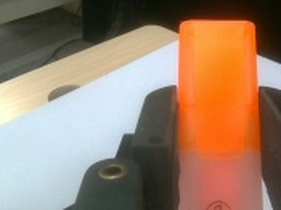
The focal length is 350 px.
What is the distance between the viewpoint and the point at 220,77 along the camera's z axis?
0.09m

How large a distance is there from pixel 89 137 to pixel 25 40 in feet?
5.52

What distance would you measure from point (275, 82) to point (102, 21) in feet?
3.97

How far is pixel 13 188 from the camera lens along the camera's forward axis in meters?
0.32

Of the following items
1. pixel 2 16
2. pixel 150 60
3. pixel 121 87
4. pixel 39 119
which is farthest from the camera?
pixel 2 16

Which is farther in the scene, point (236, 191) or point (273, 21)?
point (273, 21)

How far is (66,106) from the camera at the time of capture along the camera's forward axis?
0.41 m

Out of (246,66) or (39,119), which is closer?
(246,66)

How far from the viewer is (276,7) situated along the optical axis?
2.758 feet

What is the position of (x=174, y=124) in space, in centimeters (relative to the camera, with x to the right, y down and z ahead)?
(0.8, 0.4, 8.1)

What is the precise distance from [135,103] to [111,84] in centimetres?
4.9

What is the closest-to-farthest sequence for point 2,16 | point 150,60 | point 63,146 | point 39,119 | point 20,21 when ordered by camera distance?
point 63,146, point 39,119, point 150,60, point 2,16, point 20,21

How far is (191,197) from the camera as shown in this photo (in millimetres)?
82

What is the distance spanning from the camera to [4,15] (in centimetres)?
154.9

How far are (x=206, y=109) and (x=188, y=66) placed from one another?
13 mm

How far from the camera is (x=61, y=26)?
2.03 m

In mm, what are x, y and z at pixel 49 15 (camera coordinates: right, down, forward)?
(-535, -536, 2139)

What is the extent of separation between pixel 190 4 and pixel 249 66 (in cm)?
108.7

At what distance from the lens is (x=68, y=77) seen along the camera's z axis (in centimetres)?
49.5

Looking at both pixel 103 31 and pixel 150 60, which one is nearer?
pixel 150 60

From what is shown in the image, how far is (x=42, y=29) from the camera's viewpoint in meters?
2.02

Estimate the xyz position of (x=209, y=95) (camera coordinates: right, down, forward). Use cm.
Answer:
(1.7, -0.2, 8.6)

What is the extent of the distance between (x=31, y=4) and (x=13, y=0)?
3.27 inches
